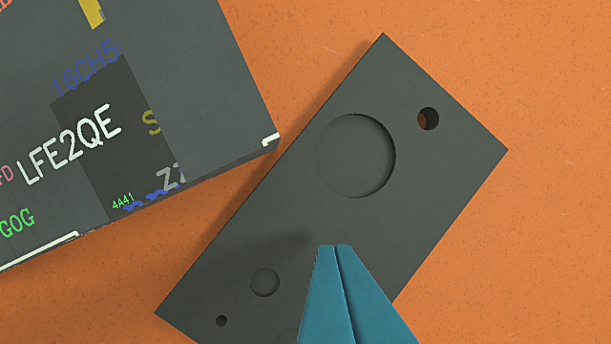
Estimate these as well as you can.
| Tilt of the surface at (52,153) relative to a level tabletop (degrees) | 21 deg |
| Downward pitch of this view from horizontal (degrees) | 83 deg |
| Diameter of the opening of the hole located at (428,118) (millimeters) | 13 millimetres |
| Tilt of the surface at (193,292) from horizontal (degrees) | 0 deg |
